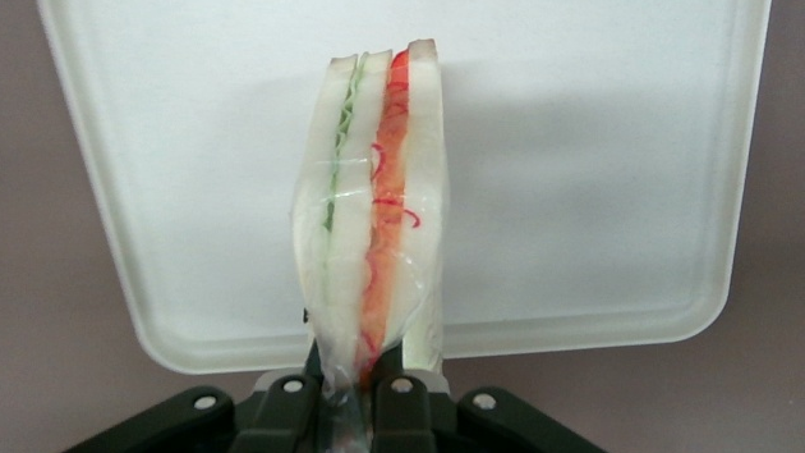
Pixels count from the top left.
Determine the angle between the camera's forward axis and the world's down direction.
around 23 deg
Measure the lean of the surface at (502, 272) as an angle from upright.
around 90 deg
